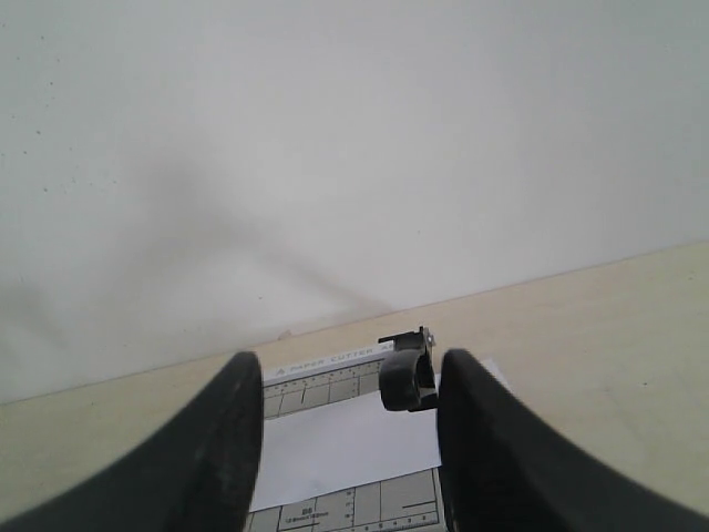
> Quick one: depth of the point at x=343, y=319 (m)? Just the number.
0.715
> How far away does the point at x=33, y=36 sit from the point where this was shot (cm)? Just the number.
57.6
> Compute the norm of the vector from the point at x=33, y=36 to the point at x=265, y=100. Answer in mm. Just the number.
247
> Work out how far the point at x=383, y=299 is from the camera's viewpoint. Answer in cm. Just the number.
69.9
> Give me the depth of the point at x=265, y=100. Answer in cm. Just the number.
59.3
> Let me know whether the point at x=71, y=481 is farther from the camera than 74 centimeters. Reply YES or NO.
NO
